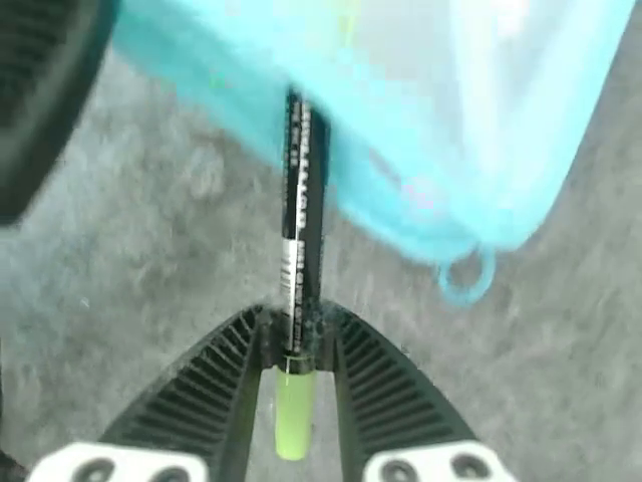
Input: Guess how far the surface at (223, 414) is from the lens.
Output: 8.6 centimeters, roughly.
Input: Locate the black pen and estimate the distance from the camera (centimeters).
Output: (299, 231), 11.2 centimeters
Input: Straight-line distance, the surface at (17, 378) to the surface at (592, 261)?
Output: 28.8 centimeters
